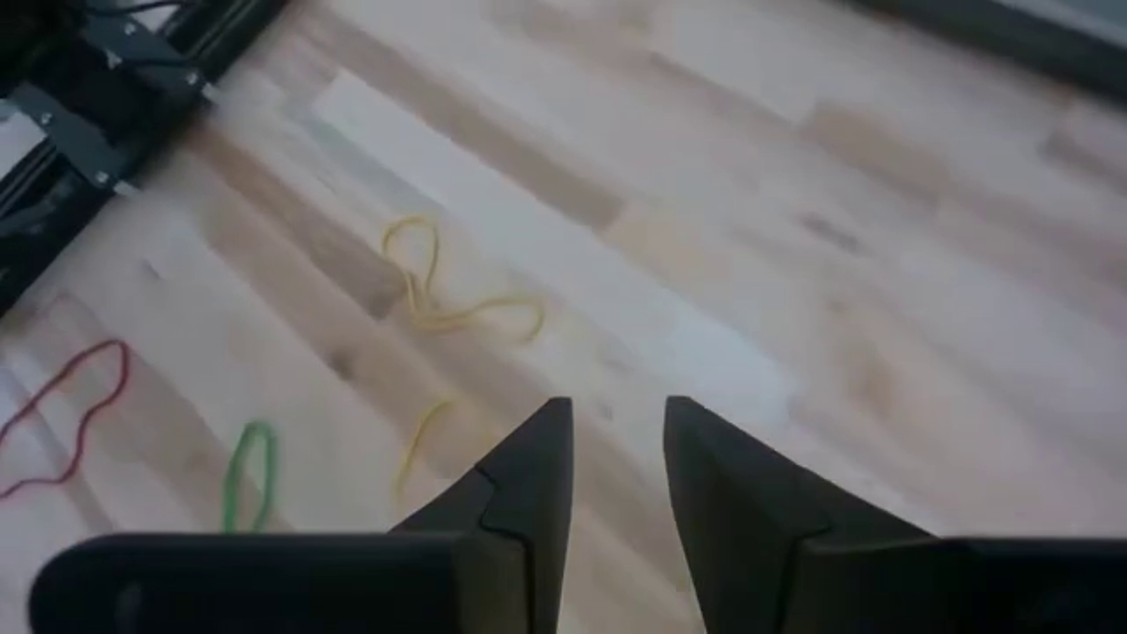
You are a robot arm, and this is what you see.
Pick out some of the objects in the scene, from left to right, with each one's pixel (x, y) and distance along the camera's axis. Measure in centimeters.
1. green string: [256, 430]; 38.3 cm
2. yellow string: [425, 312]; 37.9 cm

